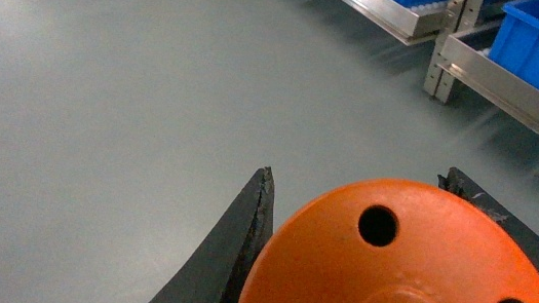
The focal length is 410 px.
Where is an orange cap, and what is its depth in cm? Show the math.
Pixel: (386, 260)
Opposite edges: (257, 260), (529, 260)
Span in pixels = 529 - 257 = 272 px
Actual span ≈ 4.3 cm
Distance = focal length × actual span / span in pixels = 410 × 4.3 / 272 = 6.5 cm
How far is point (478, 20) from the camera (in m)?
1.254
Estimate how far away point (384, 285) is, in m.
0.062
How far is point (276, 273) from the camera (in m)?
0.064
